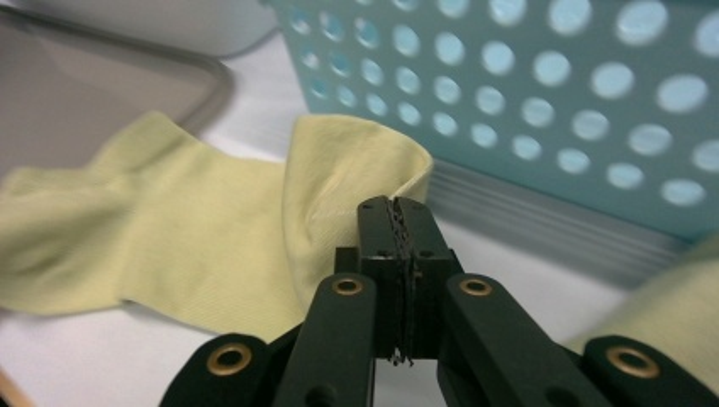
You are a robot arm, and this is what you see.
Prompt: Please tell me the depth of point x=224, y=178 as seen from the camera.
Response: Approximately 16.0 cm.

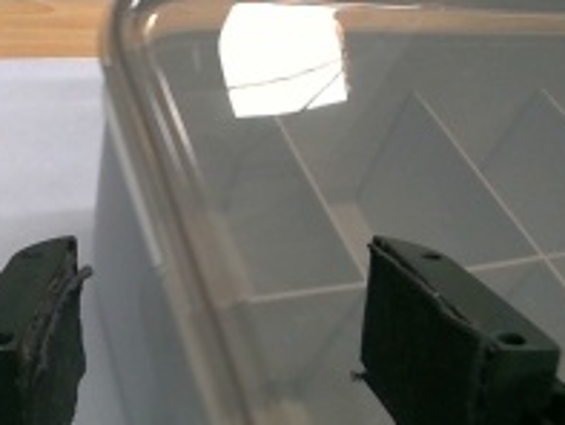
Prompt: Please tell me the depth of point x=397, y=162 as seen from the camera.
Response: Approximately 20.2 cm.

